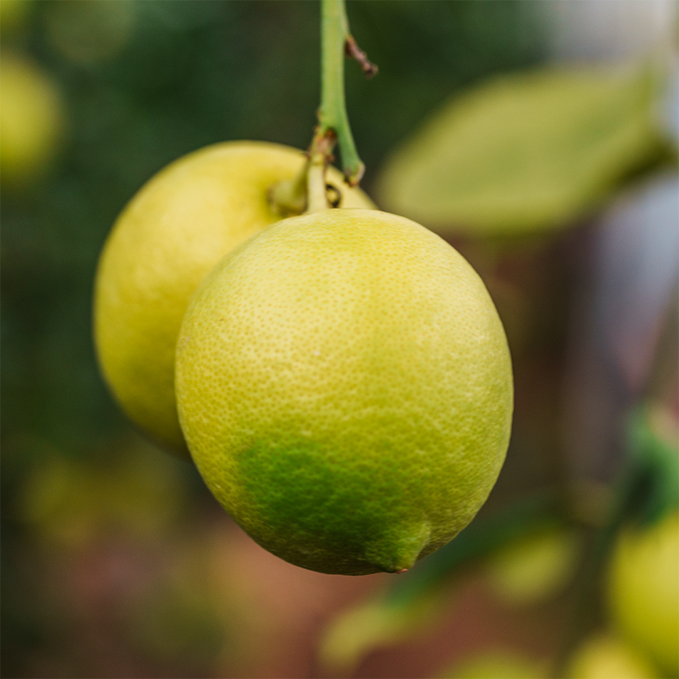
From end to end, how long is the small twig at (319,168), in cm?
about 1.5 cm
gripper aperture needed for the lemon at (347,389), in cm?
about 5.7 cm
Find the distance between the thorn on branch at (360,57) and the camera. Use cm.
about 20.3 cm
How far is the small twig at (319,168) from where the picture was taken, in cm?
about 19.8 cm
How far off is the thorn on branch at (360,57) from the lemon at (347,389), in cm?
about 7.1 cm
